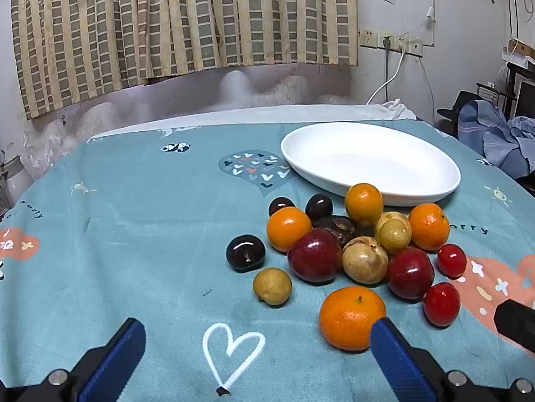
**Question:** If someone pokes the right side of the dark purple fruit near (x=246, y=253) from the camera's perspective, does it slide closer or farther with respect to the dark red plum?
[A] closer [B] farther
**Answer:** B

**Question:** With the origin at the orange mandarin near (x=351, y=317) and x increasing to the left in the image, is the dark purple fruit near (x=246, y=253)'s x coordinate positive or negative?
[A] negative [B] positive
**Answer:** B

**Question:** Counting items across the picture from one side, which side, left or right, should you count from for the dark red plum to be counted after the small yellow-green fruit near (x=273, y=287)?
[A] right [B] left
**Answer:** B

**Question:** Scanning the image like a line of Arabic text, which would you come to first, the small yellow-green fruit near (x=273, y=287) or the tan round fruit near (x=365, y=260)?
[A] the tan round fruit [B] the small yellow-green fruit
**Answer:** A

